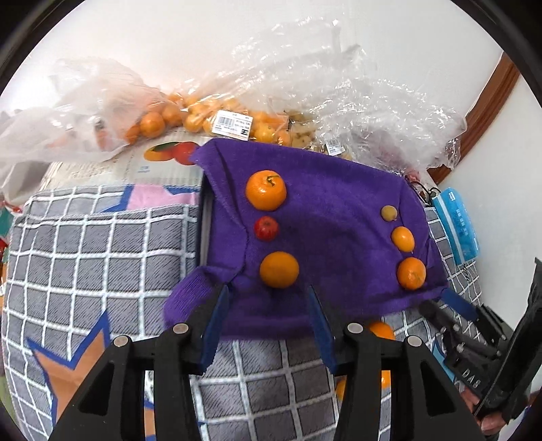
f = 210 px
Considering only width, is the small red fruit at [266, 228] too wide to pass between fingers opened to 5.1 cm?
A. No
B. Yes
=> A
With the gripper camera view in mind, would the orange at [278, 270] be narrower than 2.1 cm?
A. No
B. Yes
=> A
Up or down in the image: which way must the orange at [278, 270] move to reach the stemmed mandarin?
A. down
B. up
=> B
Does moving the purple towel at [339, 210] to where the orange at [278, 270] is mean moving it farther from the camera or closer to the camera?
A. farther
B. closer
=> B
